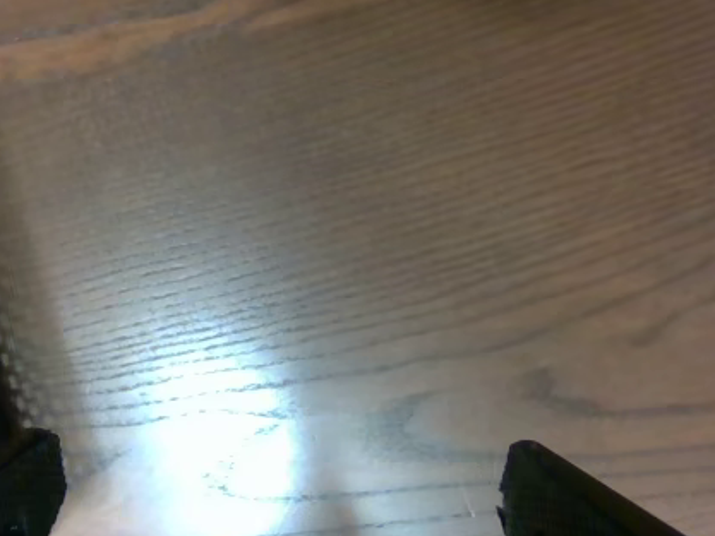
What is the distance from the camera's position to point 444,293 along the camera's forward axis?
0.268 meters

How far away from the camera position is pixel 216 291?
255 mm

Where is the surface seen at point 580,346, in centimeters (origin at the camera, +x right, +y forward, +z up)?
(10.5, 28.2, -3.8)

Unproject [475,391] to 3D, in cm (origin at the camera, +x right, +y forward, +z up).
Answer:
(5.7, 28.3, -6.1)

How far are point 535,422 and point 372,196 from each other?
14.2 centimetres

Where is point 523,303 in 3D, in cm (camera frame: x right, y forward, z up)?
(7.6, 27.3, -1.7)

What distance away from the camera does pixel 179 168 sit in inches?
9.36

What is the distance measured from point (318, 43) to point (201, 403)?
176 mm

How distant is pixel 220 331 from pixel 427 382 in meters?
0.104

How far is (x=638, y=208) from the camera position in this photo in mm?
267

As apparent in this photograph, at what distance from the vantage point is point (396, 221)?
0.256 metres

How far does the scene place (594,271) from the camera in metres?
0.273

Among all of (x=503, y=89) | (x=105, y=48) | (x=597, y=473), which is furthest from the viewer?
(x=597, y=473)

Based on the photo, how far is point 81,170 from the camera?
23.3 cm

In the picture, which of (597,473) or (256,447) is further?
(597,473)

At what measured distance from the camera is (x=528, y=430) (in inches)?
11.50

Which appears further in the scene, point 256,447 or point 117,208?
point 256,447

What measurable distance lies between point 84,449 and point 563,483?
0.857 ft

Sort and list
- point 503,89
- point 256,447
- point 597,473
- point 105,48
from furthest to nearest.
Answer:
1. point 597,473
2. point 256,447
3. point 503,89
4. point 105,48

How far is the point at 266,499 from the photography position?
0.945 ft

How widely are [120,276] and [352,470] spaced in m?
0.152

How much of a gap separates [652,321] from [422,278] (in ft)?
0.366

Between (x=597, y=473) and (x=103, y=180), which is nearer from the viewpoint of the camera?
(x=103, y=180)
